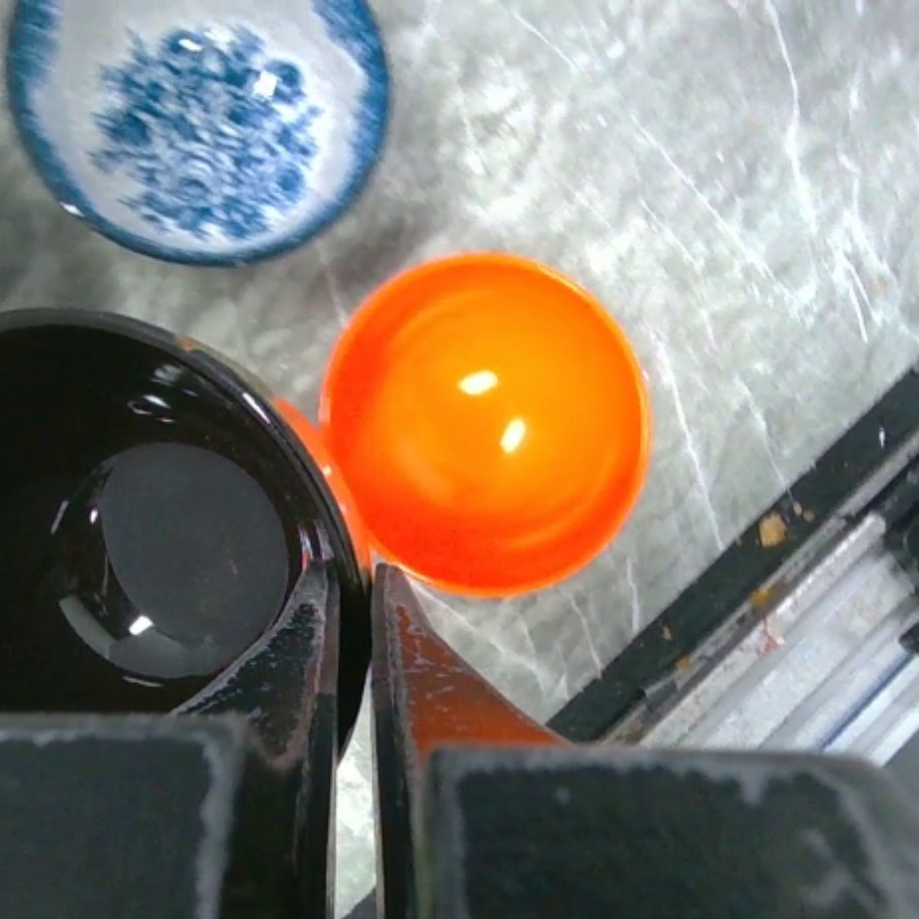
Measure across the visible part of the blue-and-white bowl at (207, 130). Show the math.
Actual span ~ 11.2 cm
Edges: (20, 132), (384, 132)
Apparent span = 384 - 20 = 364 px
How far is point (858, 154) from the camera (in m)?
0.350
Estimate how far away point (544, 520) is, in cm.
28.2
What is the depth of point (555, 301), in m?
0.265
